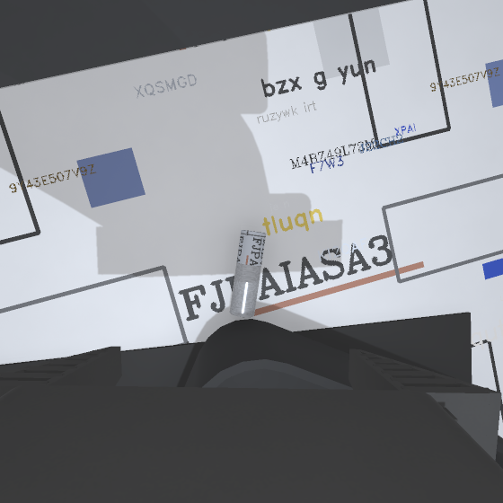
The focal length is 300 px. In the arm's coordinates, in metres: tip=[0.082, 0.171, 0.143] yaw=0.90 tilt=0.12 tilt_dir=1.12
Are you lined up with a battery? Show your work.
Battery: pixel (247, 273)
Spot straight below the gripper: (227, 295)
Error right in the picture ≈ 0.015 m
Error up in the picture ≈ 0.022 m
Picture right, in the arm's axes = (cos(yaw), sin(yaw)) = (cos(0.90), sin(0.90)) = (0.622, 0.783)
Picture up, in the arm's axes = (-sin(yaw), cos(yaw)) = (-0.783, 0.622)
Move = error right · picture right + error up · picture up = 0.015 · (0.622, 0.783) + 0.022 · (-0.783, 0.622) = (-0.008, 0.025) m
Goal = tip + move = (0.082, 0.171) + (-0.008, 0.025) = (0.074, 0.196) m
Distance to move = √((-0.008)² + 0.025²) = 0.026 m
Lined up (within 0.02 m)? 0.026 ≥ 0.02, so no
